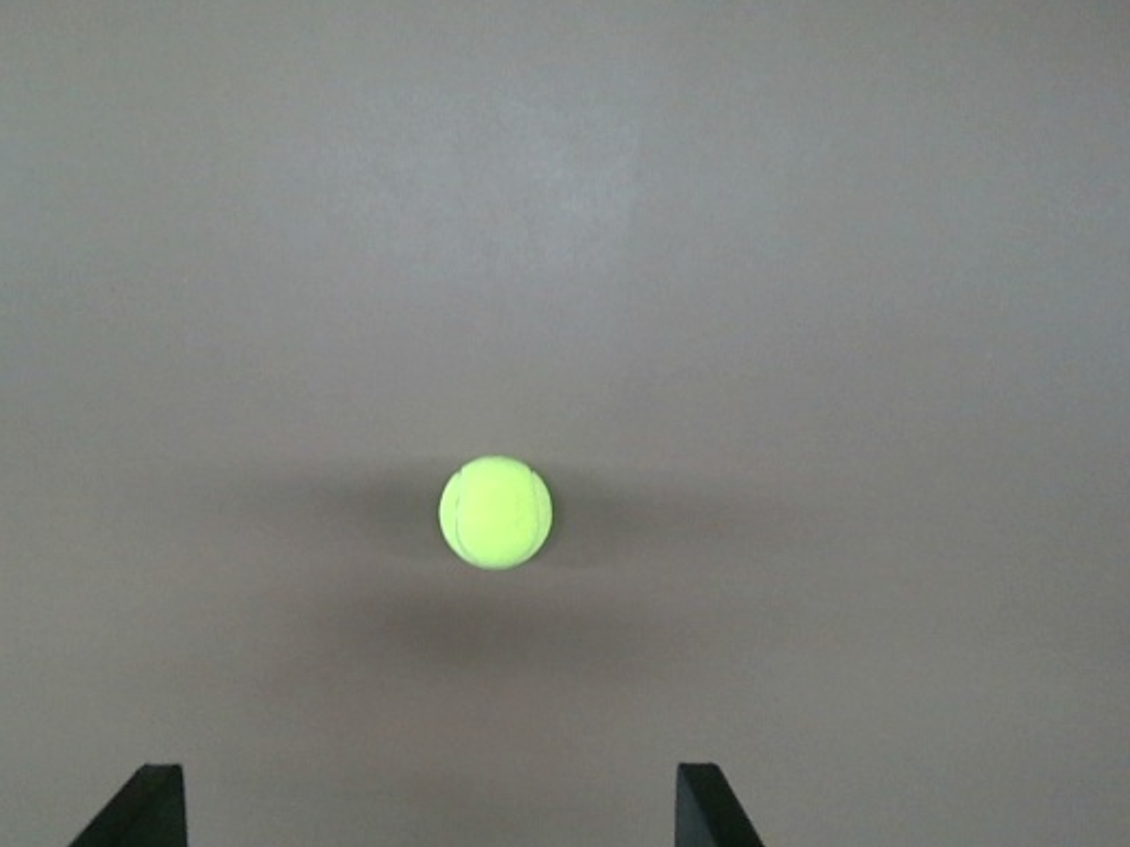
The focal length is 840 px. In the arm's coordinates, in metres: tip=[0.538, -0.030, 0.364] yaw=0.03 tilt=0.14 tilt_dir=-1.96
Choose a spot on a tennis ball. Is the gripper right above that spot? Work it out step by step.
Tennis ball: pixel (495, 501)
Where the gripper would land: (502, 437)
Gap right in the picture ≈ -0.002 m
Gap up in the picture ≈ -0.027 m
Picture right, in the arm's axes = (cos(yaw), sin(yaw)) = (cos(0.03), sin(0.03)) = (1.000, 0.030)
Picture up, in the arm's axes = (-sin(yaw), cos(yaw)) = (-0.030, 1.000)
Move = gap right × picture right + gap up × picture up = -0.002 × (1.000, 0.030) + (-0.027) × (-0.030, 1.000) = (-0.001, -0.027) m
Goal = tip + move = (0.538, -0.030) + (-0.001, -0.027) = (0.537, -0.057) m
Distance to move = √((-0.001)² + (-0.027)²) = 0.027 m
Lined up (within 0.02 m)? 0.027 ≥ 0.02, so no
